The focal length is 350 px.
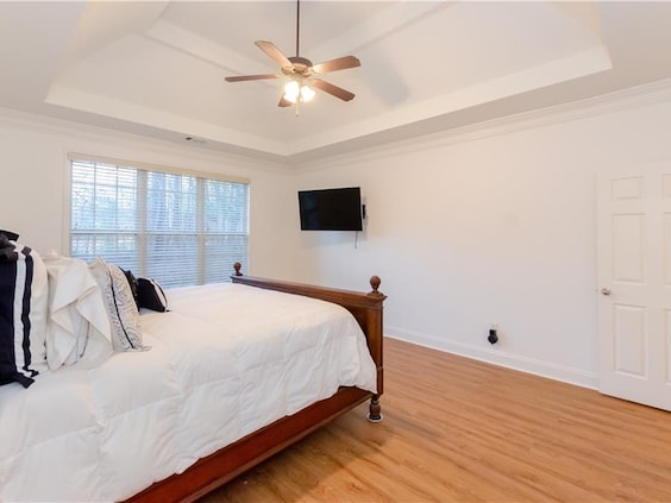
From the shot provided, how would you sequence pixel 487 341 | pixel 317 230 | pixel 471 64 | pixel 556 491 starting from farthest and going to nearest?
pixel 317 230 → pixel 487 341 → pixel 471 64 → pixel 556 491

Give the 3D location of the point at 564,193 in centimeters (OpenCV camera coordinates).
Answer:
(215, -55, 333)

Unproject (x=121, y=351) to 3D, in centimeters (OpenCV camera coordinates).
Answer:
(-95, 44, 156)

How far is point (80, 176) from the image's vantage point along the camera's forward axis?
150 inches

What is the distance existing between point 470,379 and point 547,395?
62 centimetres

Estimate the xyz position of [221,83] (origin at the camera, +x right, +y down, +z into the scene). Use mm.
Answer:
(-1258, -1856, 3899)

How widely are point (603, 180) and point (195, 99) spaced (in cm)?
413

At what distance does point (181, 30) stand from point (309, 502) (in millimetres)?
3800

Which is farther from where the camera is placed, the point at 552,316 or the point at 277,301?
the point at 552,316

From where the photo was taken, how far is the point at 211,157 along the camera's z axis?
487 centimetres

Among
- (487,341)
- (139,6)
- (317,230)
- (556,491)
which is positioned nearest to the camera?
(556,491)

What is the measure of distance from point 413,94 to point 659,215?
239 centimetres

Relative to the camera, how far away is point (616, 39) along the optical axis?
2.31 metres

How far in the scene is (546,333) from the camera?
3444 mm

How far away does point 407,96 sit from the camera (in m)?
3.77

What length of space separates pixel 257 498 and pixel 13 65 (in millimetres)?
3363

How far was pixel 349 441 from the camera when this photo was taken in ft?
7.48

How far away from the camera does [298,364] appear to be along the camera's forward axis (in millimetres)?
2036

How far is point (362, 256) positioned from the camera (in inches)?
197

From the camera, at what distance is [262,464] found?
2050mm

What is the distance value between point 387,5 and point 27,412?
3.48 meters

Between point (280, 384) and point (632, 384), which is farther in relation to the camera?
point (632, 384)

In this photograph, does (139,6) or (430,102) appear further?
(430,102)
